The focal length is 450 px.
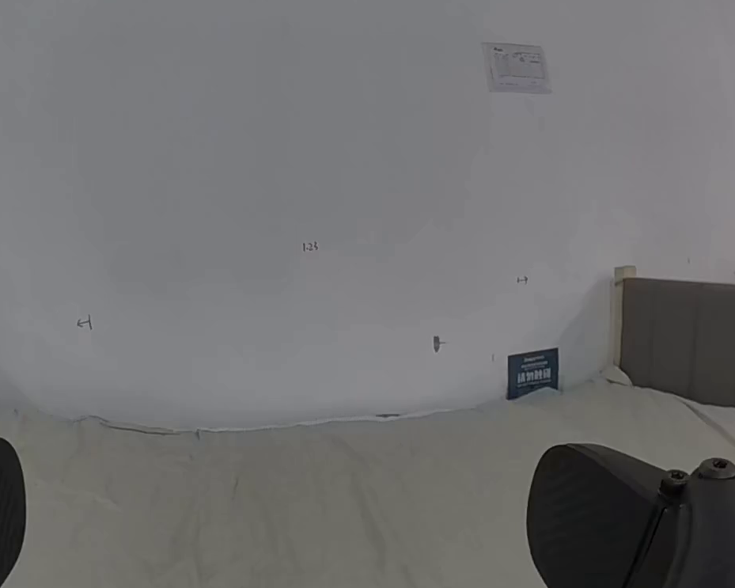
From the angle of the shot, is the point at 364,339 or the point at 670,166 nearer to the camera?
the point at 364,339

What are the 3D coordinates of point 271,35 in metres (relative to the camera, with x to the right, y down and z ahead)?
(-0.252, -0.728, 1.105)

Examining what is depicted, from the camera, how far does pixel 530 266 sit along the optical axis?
130.0 cm

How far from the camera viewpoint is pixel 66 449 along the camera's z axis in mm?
831

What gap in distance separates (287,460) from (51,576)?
0.55 metres

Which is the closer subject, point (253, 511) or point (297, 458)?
point (253, 511)

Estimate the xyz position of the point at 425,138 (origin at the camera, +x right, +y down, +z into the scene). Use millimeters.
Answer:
(171, -427, 1210)

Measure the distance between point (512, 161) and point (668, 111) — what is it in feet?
2.48

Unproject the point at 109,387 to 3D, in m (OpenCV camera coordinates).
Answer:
(-0.710, 0.289, 1.120)

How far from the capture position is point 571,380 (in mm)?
1359

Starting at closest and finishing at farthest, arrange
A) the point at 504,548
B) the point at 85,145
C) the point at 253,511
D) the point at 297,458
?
the point at 504,548 → the point at 253,511 → the point at 297,458 → the point at 85,145

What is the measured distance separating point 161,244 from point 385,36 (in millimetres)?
876

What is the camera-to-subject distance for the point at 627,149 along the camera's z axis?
4.389 ft

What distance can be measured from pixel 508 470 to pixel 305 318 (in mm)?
638

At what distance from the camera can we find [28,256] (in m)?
1.04

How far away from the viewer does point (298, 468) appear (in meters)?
0.89

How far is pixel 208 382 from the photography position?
1.17 m

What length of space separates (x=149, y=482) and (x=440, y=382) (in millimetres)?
809

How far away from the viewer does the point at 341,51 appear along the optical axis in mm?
1145

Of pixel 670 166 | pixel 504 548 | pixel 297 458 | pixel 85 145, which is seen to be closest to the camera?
pixel 504 548

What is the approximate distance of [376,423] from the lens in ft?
3.80

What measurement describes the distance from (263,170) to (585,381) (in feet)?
3.76

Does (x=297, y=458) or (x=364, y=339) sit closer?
(x=297, y=458)
